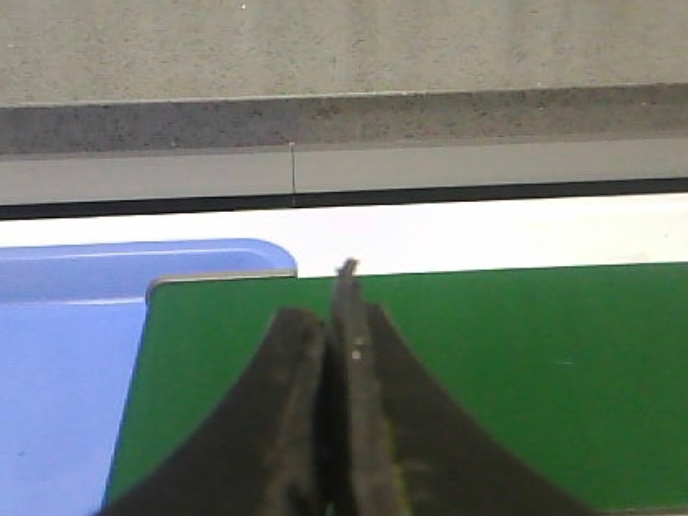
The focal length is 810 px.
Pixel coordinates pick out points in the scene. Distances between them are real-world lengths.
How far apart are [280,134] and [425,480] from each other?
516 mm

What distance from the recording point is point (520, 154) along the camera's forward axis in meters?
0.601

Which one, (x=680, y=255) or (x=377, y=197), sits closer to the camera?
(x=680, y=255)

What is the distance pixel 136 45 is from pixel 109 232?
16.0 centimetres

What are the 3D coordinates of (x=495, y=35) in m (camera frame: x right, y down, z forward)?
(0.123, -0.180, 0.648)

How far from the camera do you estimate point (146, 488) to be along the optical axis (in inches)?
2.93

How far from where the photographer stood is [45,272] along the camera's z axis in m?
0.516

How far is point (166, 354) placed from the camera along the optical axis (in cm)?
39.3

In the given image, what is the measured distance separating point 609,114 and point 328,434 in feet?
1.729

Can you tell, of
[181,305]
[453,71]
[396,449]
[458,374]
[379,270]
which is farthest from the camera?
[453,71]

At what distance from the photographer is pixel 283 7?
0.711 m

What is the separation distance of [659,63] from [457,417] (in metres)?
0.577

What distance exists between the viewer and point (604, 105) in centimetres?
57.6

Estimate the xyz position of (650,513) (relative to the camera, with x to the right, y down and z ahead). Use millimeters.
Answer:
(116, 96, 324)

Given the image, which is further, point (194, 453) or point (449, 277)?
point (449, 277)

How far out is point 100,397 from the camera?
1.511 feet

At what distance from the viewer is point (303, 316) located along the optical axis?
4.39 inches

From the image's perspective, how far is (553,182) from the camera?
2.031 feet

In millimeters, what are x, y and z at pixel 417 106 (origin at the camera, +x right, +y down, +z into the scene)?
(52, -107, 569)

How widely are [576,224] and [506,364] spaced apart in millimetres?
247

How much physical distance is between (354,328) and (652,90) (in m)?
0.526

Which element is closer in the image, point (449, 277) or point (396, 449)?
point (396, 449)

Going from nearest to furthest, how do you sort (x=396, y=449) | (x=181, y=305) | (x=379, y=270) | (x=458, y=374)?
(x=396, y=449), (x=458, y=374), (x=181, y=305), (x=379, y=270)
